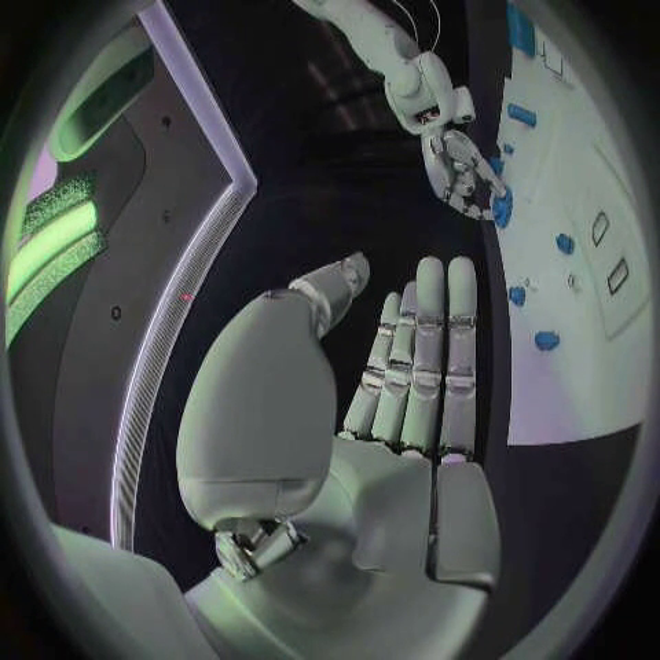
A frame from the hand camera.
(1) Say the depth of point (x=180, y=300).
Solution: I'd estimate 103.5 cm.
(2) depth of point (x=183, y=300)
Solution: Roughly 105.0 cm.
(3) What's the range from the camera to point (x=201, y=257)?
Solution: Around 118.3 cm.
